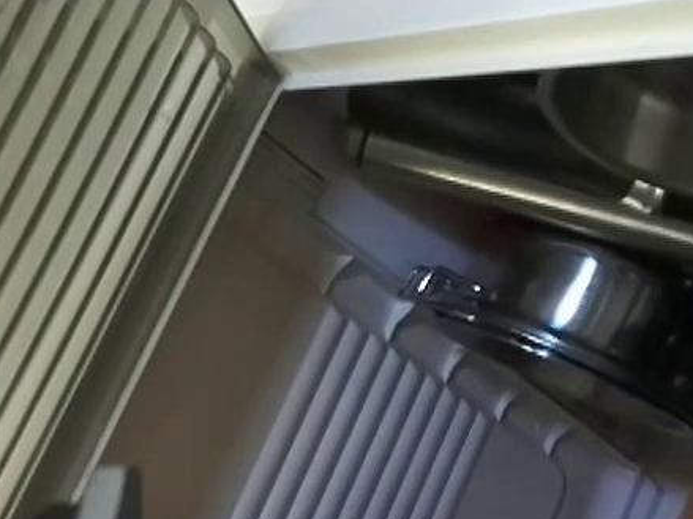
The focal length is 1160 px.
Relative to the point at (38, 223), the point at (359, 134) is further back by 10 centimetres.
Between the point at (38, 125) and the point at (269, 466), the one that comes first in depth is the point at (38, 125).
distance from the point at (269, 466) to the point at (155, 516) is roughly 5 centimetres
Of the point at (348, 382) and the point at (155, 516), the camera is farther from the point at (348, 382).
The point at (450, 242) sits 42 centimetres from the camera.
